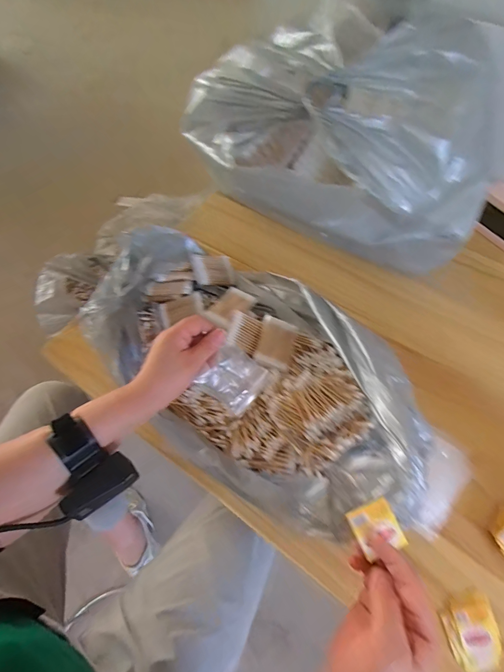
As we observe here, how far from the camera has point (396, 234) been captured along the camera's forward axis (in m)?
0.531

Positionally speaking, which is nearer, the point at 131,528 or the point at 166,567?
the point at 166,567

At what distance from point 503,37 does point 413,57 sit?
0.176 m

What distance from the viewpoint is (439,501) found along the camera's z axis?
46.3cm

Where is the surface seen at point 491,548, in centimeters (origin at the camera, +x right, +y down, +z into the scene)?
(30.1, 26.8, 44.3)

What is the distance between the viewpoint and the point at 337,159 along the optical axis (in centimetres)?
44.6

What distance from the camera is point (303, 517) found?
40.6 cm

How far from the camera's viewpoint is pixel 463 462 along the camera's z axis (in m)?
0.485

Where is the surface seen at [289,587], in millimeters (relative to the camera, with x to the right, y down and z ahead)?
(92, 619, 862)

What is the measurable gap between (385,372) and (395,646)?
22.9cm

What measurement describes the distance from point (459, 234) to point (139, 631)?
69.0 centimetres

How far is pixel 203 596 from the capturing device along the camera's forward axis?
43.9cm

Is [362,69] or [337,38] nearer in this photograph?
[362,69]

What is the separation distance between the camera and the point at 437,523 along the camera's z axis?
17.96 inches

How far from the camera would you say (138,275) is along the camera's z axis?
1.704ft

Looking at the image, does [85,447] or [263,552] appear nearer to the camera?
[85,447]

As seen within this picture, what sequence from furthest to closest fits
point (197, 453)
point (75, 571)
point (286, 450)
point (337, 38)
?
point (75, 571) > point (337, 38) > point (286, 450) > point (197, 453)

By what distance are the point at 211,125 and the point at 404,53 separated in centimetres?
27.5

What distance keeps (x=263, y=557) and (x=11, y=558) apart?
34.1 centimetres

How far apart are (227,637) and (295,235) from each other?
2.182 ft

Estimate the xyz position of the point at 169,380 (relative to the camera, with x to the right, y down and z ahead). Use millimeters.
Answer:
(-93, 50, 389)

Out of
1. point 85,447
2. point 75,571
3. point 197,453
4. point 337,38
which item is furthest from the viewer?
point 75,571

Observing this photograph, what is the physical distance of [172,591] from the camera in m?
0.444
